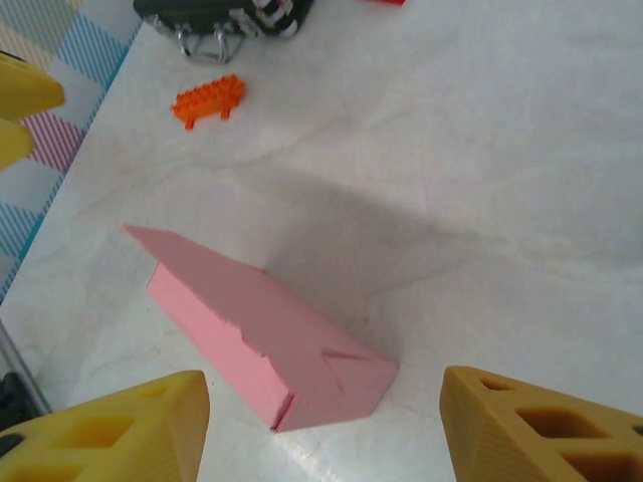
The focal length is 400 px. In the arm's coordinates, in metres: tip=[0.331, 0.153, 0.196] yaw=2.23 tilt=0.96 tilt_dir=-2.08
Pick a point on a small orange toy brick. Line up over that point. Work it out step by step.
Small orange toy brick: pixel (219, 95)
Where the gripper would land: (472, 399)
Offset right in the image ~ -0.223 m
Offset up in the image ~ 0.327 m
Image right, in the arm's axes = (cos(yaw), sin(yaw)) = (cos(2.23), sin(2.23)) = (-0.612, 0.790)
Image up, in the arm's axes = (-sin(yaw), cos(yaw)) = (-0.790, -0.612)
Move = offset right * image right + offset up * image up = -0.223 * (-0.612, 0.790) + 0.327 * (-0.790, -0.612) = (-0.122, -0.376) m
Goal = tip + move = (0.331, 0.153) + (-0.122, -0.376) = (0.209, -0.223) m
Distance to move = sqrt((-0.122)**2 + (-0.376)**2) = 0.395 m
Lined up before moving (within 0.02 m)? 0.395 >= 0.02, so no
